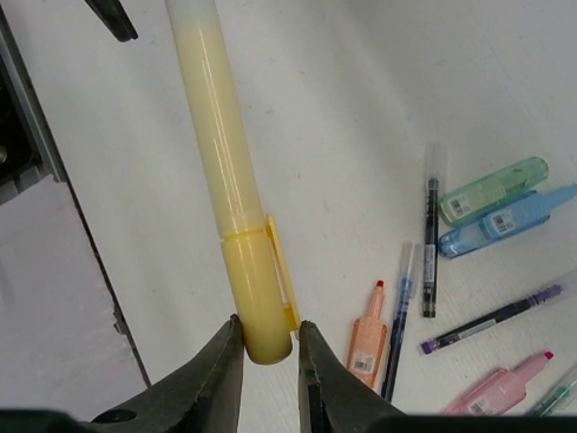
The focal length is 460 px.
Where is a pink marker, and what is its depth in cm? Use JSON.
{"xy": [499, 392], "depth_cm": 34.3}
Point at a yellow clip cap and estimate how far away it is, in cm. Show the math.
Position in the image: (269, 319)
Edges: (248, 232), (279, 359)
Size in pixels = √((279 − 248)² + (359 − 232)²) = 131 px
True size ≈ 3.9 cm
Depth = focal length × true size / size in pixels = 460 × 3.9 / 131 = 13.7 cm
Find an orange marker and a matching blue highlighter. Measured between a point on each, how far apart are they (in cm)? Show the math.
Orange marker: pixel (368, 333), depth ≈ 36.7 cm
Matching blue highlighter: pixel (529, 212), depth ≈ 34.9 cm
Offset in the image plane ≈ 15.2 cm
Depth offset = 36.7 − 34.9 = 1.8 cm
Total distance = √(offset in the image plane² + depth offset²) = √(15.2² + 1.8²) = 15.3 cm
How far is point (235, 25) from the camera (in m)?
0.430
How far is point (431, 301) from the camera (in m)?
0.363
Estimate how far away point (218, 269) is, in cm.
41.0
